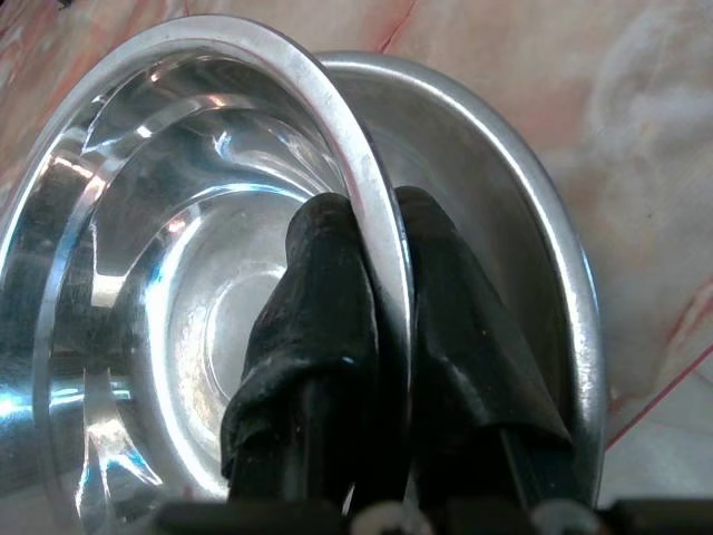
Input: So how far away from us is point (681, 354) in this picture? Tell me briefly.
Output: Its depth is about 9.7 centimeters.
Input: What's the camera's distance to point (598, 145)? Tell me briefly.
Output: The camera is 12.2 centimeters from point (598, 145).
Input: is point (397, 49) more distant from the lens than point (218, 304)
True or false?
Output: True
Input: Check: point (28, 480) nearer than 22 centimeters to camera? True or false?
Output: True
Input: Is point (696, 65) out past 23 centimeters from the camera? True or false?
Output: False
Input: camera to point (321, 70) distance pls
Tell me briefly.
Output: The camera is 7.6 centimeters from point (321, 70).
